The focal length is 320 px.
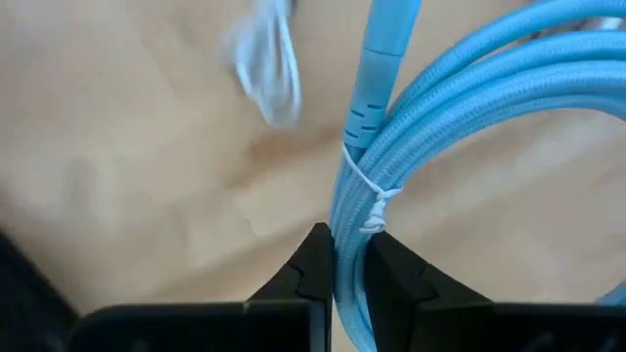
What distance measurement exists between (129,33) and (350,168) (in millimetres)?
161

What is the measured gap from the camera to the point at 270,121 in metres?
0.193

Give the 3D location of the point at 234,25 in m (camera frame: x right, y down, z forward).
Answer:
(-0.045, -0.086, 0.176)

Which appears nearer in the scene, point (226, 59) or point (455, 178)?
point (226, 59)

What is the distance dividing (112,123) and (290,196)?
4.56 inches

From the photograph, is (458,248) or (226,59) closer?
(226,59)

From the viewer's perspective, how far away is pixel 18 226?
20.2 centimetres

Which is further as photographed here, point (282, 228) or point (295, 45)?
point (282, 228)

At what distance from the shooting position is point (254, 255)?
22.0 centimetres

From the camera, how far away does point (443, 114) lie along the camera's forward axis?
0.077 metres

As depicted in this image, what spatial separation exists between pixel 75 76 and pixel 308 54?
134 mm

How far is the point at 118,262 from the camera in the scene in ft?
0.705

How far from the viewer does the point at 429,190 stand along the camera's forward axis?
0.701ft

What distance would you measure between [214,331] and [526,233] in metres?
0.255

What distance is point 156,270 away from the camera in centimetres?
21.8

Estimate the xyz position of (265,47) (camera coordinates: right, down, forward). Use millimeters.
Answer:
(-27, -72, 172)

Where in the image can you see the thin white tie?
(378, 210)

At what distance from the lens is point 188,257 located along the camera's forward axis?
217mm
